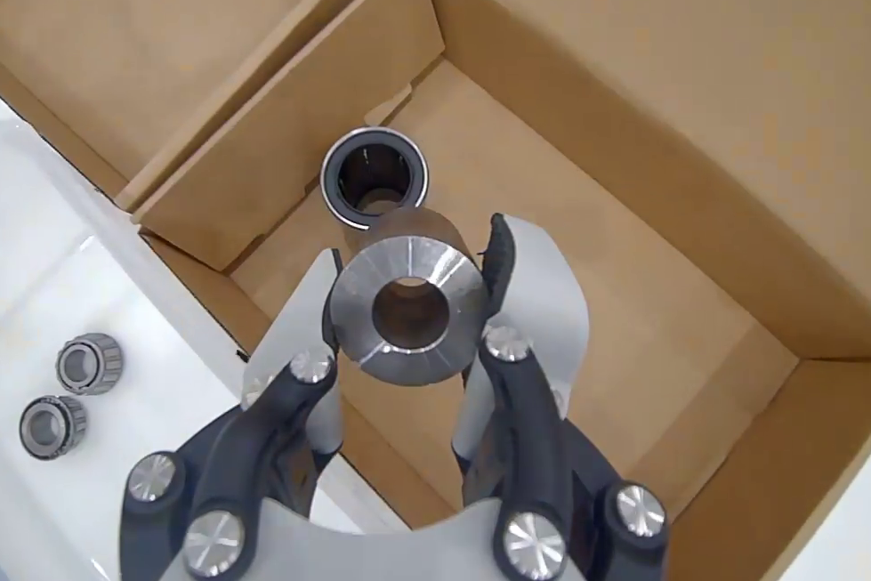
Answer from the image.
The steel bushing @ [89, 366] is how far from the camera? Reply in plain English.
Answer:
That's 9.9 inches.
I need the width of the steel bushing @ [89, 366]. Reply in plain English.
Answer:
Just about 1.5 inches.
